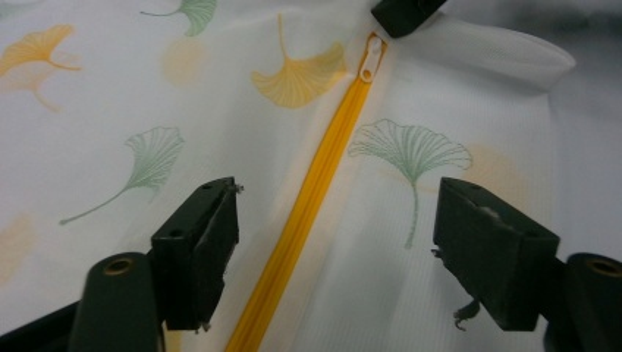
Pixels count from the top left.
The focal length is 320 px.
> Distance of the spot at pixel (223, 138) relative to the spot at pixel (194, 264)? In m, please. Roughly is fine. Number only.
0.11
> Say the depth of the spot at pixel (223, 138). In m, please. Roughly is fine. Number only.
0.17
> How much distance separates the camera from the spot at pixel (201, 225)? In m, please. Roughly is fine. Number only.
0.07
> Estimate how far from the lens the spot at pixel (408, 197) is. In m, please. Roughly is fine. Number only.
0.14
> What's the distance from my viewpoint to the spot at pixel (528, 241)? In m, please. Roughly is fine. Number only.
0.07
